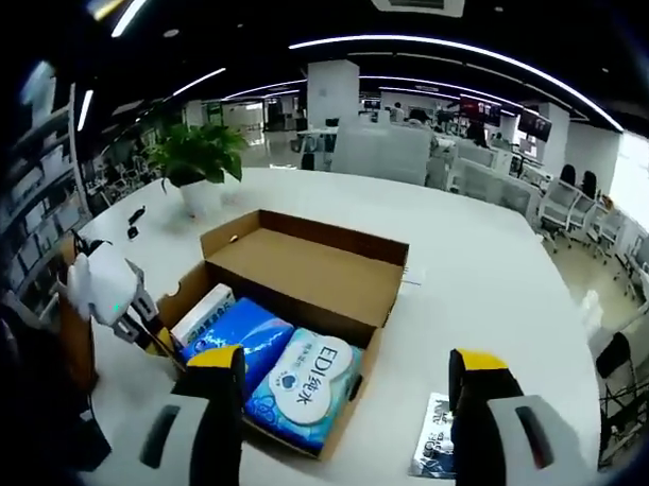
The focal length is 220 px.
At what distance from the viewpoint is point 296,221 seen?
41.1 cm

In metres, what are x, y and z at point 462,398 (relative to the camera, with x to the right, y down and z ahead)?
(0.054, 0.062, 0.060)

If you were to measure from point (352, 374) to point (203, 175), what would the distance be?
26.11 inches

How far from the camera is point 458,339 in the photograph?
0.287 metres

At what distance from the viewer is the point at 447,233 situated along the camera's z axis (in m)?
0.546

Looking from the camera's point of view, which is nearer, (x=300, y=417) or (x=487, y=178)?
(x=300, y=417)

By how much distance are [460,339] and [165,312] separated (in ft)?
1.509

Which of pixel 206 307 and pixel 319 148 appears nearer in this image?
pixel 206 307

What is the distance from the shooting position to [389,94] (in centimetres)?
430.9

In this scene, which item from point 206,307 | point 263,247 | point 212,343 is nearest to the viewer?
point 212,343

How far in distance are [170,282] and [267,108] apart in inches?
234.16

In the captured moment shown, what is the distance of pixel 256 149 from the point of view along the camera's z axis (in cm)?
479.1

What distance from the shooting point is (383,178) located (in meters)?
0.996

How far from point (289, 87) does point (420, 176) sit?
5.421 m

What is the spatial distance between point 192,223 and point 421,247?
2.260ft

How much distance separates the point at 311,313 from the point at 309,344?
0.126 ft

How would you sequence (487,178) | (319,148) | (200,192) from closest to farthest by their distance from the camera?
(200,192) < (487,178) < (319,148)

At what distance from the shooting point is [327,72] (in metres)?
4.139

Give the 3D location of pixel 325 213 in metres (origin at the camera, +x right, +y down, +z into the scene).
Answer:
(0.003, -0.085, 0.651)

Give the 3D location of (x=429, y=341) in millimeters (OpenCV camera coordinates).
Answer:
(160, 151, 293)

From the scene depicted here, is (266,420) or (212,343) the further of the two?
(212,343)

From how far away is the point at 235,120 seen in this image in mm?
4904

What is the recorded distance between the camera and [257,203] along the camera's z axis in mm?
742
